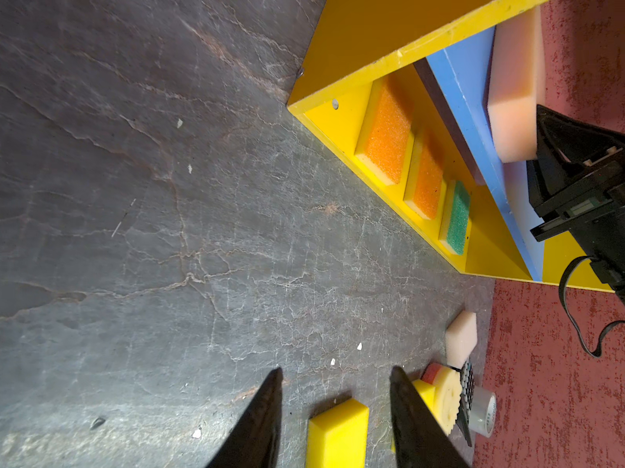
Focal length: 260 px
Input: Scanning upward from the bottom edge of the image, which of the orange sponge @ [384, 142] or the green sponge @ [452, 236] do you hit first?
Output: the green sponge
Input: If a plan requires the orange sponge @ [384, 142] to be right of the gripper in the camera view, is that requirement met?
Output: yes
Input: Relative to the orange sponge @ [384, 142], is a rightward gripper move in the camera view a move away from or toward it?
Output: toward
